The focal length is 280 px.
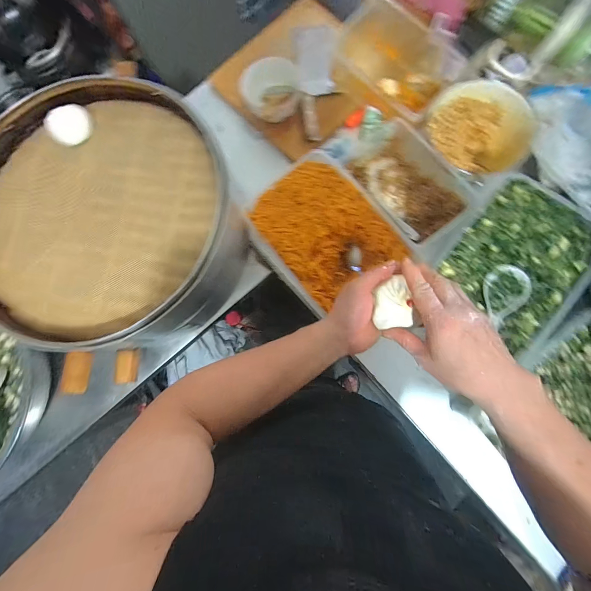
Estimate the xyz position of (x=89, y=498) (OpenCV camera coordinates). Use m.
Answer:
(-0.159, 0.156, 0.215)

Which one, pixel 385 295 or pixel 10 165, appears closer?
pixel 385 295

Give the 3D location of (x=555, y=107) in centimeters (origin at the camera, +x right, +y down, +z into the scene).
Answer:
(52.9, -38.4, 57.2)

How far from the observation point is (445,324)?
27.1cm

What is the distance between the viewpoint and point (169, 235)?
1.629ft

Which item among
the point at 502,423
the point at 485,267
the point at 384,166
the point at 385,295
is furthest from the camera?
the point at 384,166

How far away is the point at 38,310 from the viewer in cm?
49.0

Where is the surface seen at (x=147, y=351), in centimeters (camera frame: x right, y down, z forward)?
(-32.4, 12.2, 60.9)

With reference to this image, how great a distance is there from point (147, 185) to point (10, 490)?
2.306 feet

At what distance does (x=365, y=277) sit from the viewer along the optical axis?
33.8 centimetres

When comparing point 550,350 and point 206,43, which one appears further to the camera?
point 206,43

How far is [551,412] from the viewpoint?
25.1 cm

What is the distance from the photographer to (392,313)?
12.98 inches

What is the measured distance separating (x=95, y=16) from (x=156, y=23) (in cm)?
23.1

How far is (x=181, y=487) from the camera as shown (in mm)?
220

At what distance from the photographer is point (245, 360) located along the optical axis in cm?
33.4

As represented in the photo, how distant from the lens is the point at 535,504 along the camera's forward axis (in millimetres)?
285

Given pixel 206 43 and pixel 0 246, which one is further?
pixel 206 43

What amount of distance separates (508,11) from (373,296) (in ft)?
2.28

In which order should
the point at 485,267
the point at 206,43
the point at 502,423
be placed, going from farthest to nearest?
1. the point at 206,43
2. the point at 485,267
3. the point at 502,423

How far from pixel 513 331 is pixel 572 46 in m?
0.58

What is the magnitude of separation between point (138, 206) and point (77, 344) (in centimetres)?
26.0

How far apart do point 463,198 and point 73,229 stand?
0.73 meters
